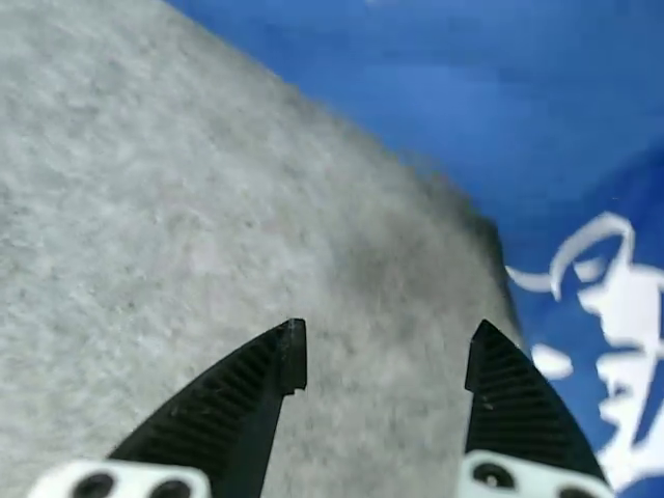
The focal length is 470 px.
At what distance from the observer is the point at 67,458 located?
0.17 metres

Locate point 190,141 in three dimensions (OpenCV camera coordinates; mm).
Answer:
(-36, -29, 132)

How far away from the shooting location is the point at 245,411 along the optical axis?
0.304 feet

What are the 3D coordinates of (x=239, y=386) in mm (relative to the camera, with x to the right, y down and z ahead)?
(-17, 30, 100)

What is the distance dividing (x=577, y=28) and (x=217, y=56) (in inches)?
3.62

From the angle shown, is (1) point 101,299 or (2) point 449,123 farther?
(1) point 101,299

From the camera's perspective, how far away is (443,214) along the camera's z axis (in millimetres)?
137

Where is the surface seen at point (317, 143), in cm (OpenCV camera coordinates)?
(-0.1, -2.8, 13.1)

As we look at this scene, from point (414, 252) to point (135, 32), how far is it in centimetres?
9.7

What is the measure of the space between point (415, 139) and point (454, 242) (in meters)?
0.03

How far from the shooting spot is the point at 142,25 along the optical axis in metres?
0.12

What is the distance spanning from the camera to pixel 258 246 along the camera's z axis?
14.2cm

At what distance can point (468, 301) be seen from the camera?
0.483 feet

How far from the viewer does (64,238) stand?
0.14 meters

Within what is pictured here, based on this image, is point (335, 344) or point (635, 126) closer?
point (635, 126)

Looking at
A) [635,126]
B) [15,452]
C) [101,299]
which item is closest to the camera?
[635,126]

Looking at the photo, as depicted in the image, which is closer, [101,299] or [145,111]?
[145,111]

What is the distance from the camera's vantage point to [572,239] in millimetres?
139

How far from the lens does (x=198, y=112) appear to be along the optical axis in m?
0.13

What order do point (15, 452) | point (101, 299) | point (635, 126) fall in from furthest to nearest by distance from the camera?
1. point (15, 452)
2. point (101, 299)
3. point (635, 126)

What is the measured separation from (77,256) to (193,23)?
7.7cm

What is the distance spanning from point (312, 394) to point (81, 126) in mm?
110

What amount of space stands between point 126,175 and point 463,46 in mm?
98
